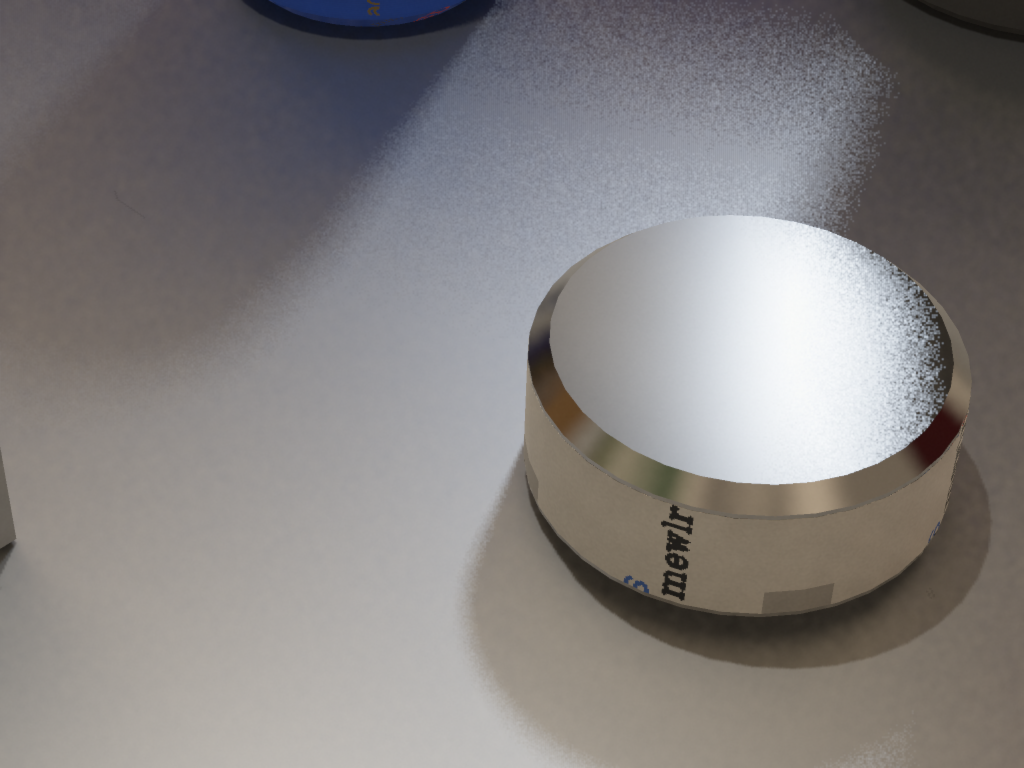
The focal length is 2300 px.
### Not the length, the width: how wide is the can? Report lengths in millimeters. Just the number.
82

